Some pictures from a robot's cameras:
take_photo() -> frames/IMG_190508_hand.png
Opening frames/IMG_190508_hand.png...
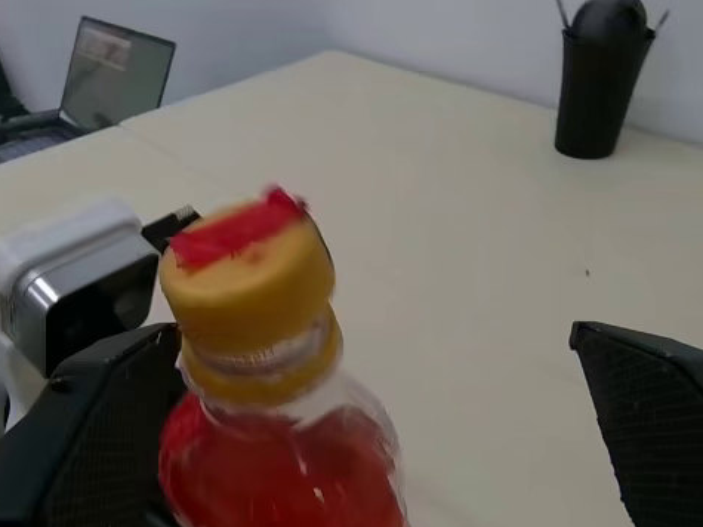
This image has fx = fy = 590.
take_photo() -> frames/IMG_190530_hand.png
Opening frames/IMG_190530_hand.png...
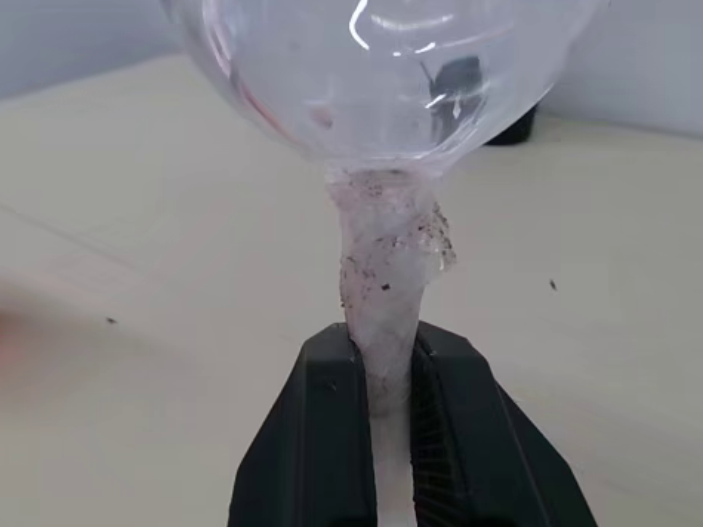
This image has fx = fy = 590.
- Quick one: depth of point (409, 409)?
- 85 millimeters
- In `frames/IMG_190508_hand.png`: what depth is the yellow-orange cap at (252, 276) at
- 94 millimeters
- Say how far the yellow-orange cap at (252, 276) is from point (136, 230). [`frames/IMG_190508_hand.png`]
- 98 millimeters
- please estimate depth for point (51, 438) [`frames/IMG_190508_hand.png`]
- 63 millimeters
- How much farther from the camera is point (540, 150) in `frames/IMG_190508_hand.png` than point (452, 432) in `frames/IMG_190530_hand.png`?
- 548 millimeters
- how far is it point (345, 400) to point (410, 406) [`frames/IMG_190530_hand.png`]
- 16 millimeters
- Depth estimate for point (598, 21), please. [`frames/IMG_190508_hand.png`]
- 538 millimeters
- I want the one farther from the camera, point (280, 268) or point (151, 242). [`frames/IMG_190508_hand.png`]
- point (151, 242)
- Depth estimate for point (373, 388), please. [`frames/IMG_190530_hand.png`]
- 84 millimeters
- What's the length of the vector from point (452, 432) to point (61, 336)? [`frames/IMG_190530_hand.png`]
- 255 millimeters
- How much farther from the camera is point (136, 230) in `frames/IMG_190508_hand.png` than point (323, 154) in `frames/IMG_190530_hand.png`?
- 72 millimeters
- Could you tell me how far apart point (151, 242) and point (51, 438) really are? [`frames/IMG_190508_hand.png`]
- 127 millimeters
